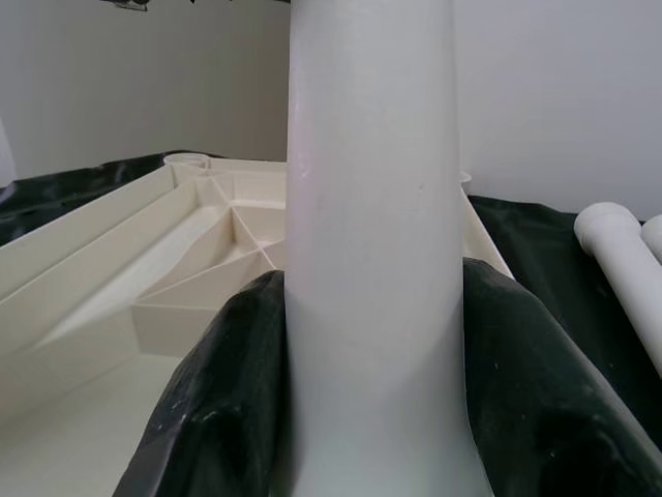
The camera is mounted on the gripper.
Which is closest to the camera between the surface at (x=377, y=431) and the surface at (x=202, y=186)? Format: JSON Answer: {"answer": "surface at (x=377, y=431)"}
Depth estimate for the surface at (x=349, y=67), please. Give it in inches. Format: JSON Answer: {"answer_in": 3}
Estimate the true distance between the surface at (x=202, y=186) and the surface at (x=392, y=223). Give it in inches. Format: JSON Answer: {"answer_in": 15}
